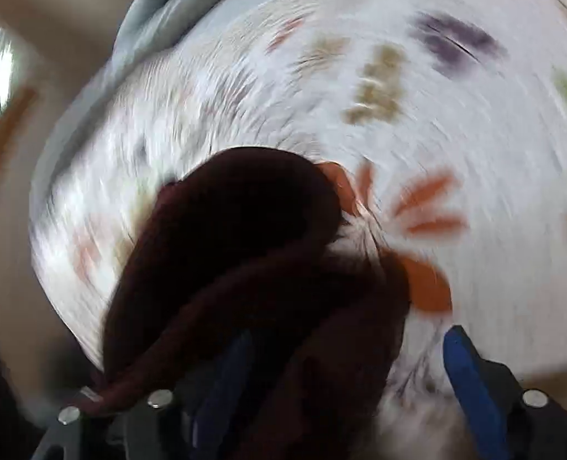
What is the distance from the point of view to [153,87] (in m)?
0.81

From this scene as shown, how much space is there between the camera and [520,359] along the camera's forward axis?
0.12 meters

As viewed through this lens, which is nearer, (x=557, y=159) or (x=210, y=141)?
(x=557, y=159)

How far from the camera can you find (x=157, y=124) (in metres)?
0.65

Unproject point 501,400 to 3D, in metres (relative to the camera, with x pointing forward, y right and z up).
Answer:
(0.066, 0.054, -0.044)

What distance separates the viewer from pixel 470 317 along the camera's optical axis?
145mm

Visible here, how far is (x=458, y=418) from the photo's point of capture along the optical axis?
0.419 feet

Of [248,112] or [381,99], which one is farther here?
[248,112]

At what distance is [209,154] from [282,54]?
155mm

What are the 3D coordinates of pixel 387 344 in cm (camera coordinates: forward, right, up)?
(15.6, 5.0, -5.7)

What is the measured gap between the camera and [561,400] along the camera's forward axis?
96mm

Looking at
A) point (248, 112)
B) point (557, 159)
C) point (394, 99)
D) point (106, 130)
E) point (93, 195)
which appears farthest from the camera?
point (106, 130)

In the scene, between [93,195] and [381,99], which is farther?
[93,195]

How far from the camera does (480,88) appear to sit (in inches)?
7.46

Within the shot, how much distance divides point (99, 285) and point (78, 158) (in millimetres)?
724

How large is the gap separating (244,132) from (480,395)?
0.34 m

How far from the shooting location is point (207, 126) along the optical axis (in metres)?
0.46

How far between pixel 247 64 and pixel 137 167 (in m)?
0.29

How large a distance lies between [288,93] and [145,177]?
13.20 inches

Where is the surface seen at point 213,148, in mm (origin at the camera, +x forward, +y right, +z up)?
(405, -88, 99)

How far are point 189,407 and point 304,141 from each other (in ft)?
0.82

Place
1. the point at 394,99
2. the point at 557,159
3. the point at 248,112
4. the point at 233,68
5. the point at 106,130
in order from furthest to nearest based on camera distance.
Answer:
the point at 106,130 → the point at 233,68 → the point at 248,112 → the point at 394,99 → the point at 557,159

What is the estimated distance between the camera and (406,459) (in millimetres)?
136
